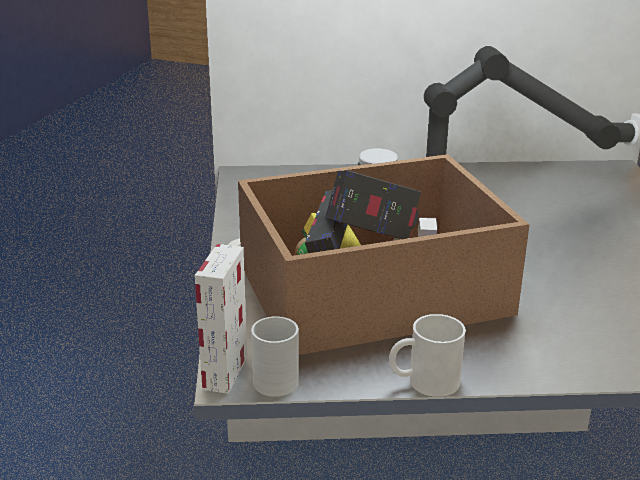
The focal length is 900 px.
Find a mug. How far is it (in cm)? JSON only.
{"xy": [433, 357], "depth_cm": 128.0}
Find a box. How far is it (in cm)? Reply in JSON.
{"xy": [221, 317], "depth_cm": 125.1}
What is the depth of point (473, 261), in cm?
142.4
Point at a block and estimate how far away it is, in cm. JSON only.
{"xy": [427, 227], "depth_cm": 153.8}
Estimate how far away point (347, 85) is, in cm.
197.7
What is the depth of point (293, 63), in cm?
194.7
